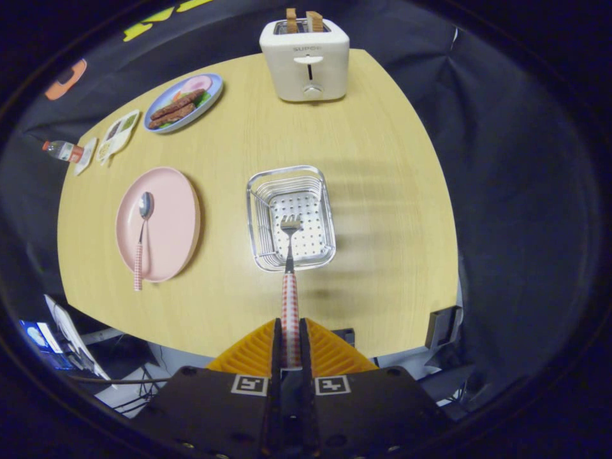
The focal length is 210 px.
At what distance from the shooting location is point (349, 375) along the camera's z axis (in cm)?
6.2

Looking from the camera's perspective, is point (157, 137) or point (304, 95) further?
point (157, 137)

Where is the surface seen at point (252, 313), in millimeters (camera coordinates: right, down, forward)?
(-78, 142, 273)

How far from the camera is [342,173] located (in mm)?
285

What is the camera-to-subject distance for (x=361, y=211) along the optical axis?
276mm

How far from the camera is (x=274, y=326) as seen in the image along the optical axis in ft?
0.398

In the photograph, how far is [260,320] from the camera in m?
0.271

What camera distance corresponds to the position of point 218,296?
0.913 ft

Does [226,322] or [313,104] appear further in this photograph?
[313,104]

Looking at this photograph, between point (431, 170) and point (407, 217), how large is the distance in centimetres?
11.0

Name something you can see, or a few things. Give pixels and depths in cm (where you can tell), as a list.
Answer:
- pink plate (174, 210): 28.9 cm
- toaster (306, 61)
- small bottle (64, 151)
- fork (289, 280)
- spoon (146, 205): 28.2 cm
- wooden table (381, 191): 27.8 cm

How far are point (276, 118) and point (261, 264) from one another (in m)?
0.282

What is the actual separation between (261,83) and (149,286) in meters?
0.522

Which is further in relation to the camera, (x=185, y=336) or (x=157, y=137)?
(x=157, y=137)

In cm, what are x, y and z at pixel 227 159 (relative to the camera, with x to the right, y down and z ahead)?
(-12.7, -13.2, 30.0)

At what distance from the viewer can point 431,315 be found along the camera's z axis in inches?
9.75

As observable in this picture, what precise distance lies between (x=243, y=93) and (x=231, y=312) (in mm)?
475

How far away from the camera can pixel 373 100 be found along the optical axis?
303 mm
